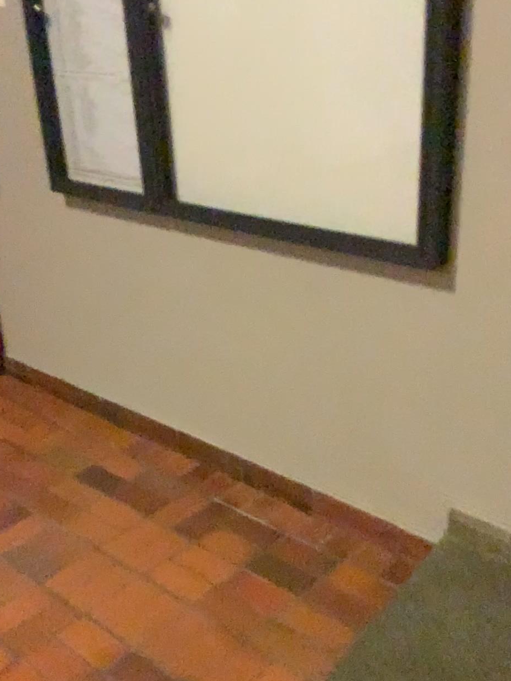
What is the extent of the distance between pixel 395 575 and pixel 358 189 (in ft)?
3.45

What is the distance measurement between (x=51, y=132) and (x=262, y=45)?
1011 mm

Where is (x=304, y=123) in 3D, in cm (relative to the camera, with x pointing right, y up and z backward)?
(12, 54, -221)

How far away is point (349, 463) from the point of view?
2.49 m

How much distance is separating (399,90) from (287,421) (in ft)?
3.42

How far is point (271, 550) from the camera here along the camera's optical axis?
8.23 ft

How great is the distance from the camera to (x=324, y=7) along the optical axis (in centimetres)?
206

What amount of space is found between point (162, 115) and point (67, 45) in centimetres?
48

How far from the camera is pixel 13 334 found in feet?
11.9

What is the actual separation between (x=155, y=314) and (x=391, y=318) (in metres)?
0.96

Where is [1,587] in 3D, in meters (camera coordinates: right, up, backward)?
(-0.71, -0.70, -2.40)

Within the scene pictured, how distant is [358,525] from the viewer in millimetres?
2533

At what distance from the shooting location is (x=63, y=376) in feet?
11.2

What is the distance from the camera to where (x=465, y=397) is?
2.14m

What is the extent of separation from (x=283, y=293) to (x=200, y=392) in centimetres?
57

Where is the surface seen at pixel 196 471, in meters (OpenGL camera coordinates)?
(-0.20, -0.44, -2.91)

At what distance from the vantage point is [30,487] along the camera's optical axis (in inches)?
113

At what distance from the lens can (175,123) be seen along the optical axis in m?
2.51
